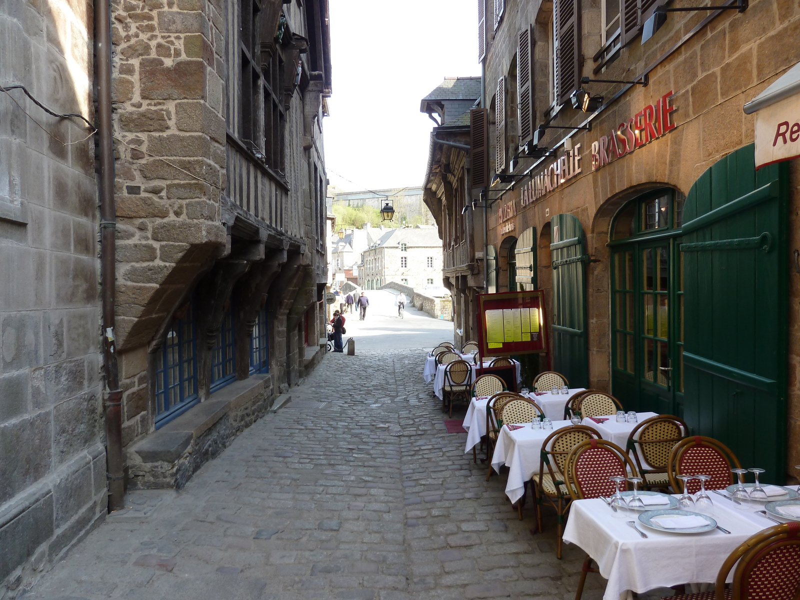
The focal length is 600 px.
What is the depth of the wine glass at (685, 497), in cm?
312.7
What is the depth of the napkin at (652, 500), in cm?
317.6
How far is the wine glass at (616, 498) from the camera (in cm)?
315.4
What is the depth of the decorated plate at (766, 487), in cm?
312.9
